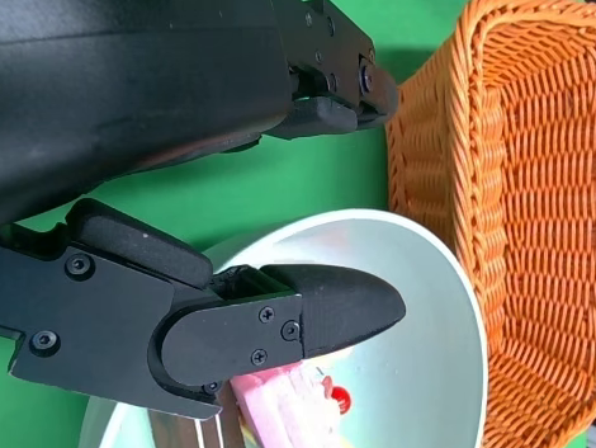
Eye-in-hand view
**Depth of the surface at (487,155) from the viewer (centimetres)? Digits only.**
37.8

**Depth of the surface at (424,373) from the viewer (centimetres)? Digits only.**
27.4

**Depth of the surface at (339,185) from the viewer (centimetres)? Digits only.**
30.8

